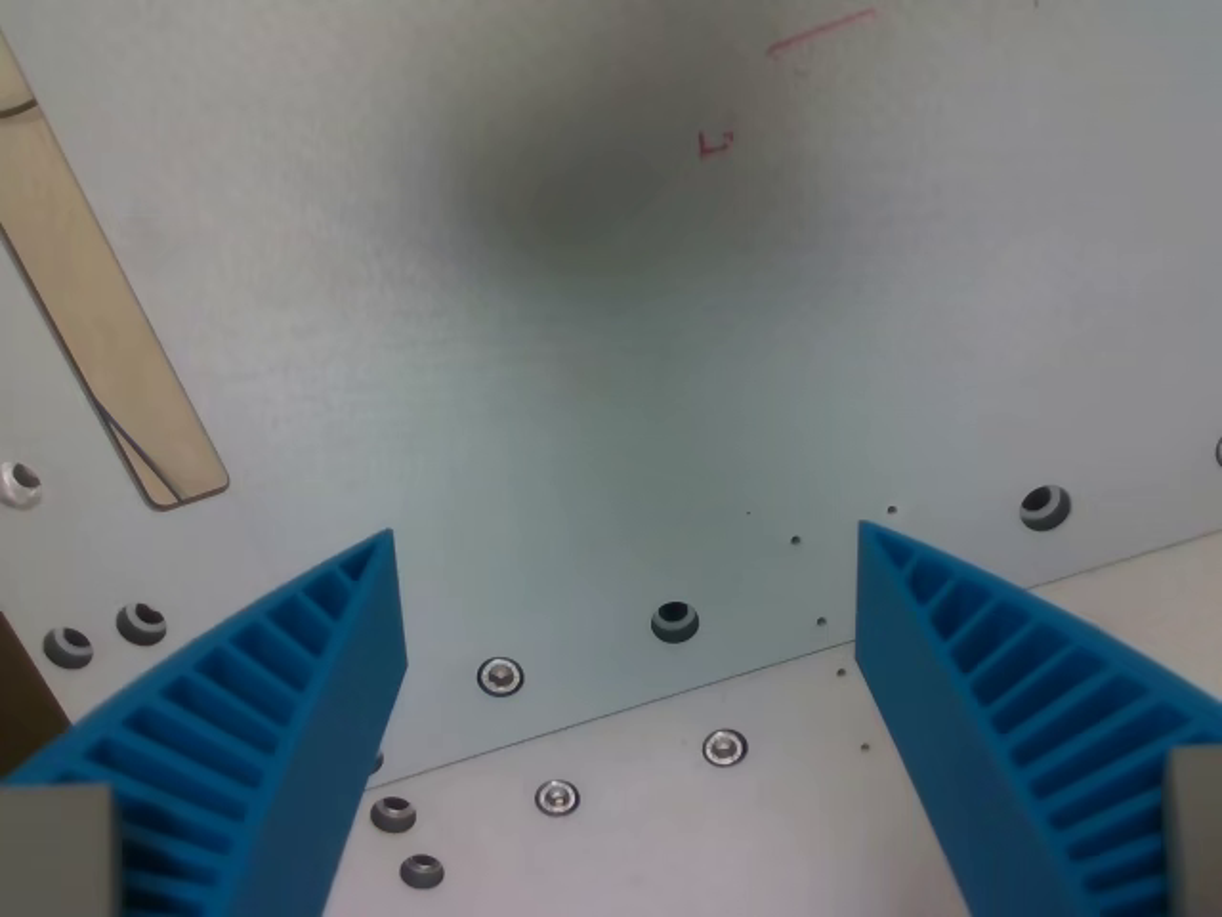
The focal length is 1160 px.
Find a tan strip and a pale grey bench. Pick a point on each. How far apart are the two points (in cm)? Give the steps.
Tan strip: pixel (96, 325), depth ≈ 38.7 cm
Pale grey bench: pixel (631, 363), depth ≈ 39.7 cm
Offset in the image plane ≈ 17.7 cm
Depth offset = 39.7 − 38.7 = 1.0 cm
Total distance = √(offset in the image plane² + depth offset²) = √(17.7² + 1.0²) = 17.7 cm
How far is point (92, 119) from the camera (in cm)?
35.9
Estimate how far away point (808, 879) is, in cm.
49.8
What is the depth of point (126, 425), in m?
0.402
